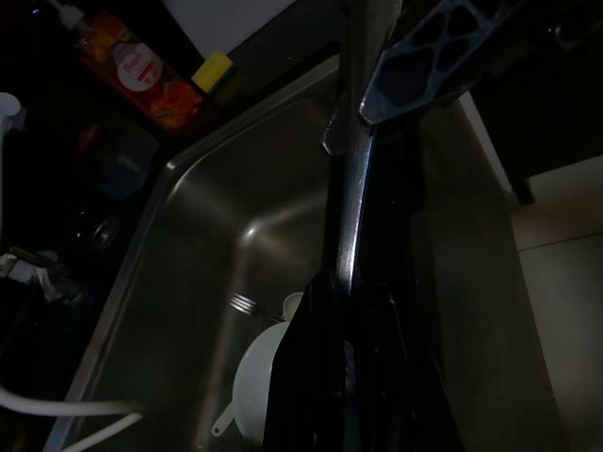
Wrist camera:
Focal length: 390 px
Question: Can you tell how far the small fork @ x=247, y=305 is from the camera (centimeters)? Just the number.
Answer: 62.0

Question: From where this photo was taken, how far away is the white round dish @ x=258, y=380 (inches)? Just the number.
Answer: 20.2

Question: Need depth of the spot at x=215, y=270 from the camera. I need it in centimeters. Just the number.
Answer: 65.1

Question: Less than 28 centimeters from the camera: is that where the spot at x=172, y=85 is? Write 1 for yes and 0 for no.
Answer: 0

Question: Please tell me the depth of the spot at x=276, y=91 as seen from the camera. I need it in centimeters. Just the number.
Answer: 56.3

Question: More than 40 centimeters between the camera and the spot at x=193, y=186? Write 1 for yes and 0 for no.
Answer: 1

